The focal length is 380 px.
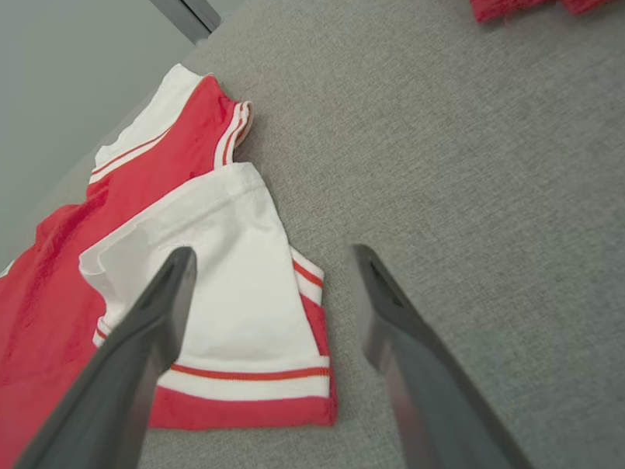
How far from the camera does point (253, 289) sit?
194 mm

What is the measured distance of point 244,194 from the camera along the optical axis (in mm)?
215

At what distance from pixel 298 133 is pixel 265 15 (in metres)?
0.161

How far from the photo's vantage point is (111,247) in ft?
0.687

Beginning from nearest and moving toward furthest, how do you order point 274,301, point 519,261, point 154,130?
point 519,261, point 274,301, point 154,130

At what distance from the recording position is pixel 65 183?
0.430m

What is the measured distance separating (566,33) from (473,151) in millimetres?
65

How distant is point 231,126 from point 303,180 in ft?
0.218

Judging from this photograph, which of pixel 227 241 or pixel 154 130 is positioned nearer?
pixel 227 241

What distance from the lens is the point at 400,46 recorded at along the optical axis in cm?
22.0

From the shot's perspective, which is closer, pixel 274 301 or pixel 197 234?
pixel 274 301

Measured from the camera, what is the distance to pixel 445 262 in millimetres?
167

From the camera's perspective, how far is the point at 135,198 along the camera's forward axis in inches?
11.42

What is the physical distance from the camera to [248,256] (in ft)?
0.676

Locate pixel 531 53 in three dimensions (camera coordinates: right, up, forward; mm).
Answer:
(97, 81, 180)

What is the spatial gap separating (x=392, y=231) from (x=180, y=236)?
119 millimetres

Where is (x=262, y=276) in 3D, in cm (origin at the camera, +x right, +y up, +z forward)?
(-2.6, -2.1, 19.6)

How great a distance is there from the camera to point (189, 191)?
212mm

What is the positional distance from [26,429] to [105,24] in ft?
2.180

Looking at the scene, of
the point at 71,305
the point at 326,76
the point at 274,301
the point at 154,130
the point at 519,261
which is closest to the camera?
the point at 519,261

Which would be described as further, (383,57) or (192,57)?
(192,57)

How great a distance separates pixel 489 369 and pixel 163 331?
0.401 feet

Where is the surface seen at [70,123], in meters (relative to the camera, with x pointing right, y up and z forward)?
(-0.513, 0.236, 0.743)
